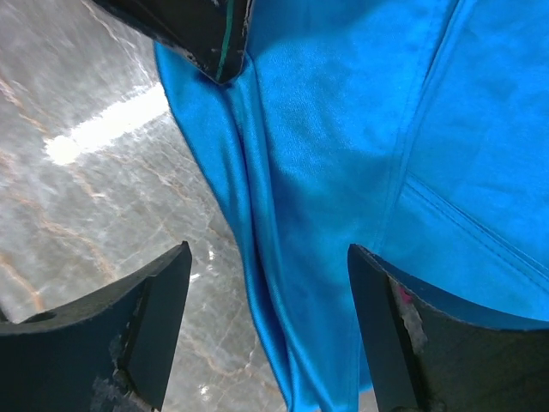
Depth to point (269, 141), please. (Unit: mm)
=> 174 millimeters
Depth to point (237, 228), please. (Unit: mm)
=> 178 millimeters
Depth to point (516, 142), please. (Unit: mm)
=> 183 millimeters
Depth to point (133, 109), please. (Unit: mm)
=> 168 millimeters
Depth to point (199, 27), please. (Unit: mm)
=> 122 millimeters
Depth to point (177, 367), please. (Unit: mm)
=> 193 millimeters
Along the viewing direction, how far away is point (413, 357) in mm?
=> 84 millimeters
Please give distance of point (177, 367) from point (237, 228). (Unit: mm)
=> 90 millimeters
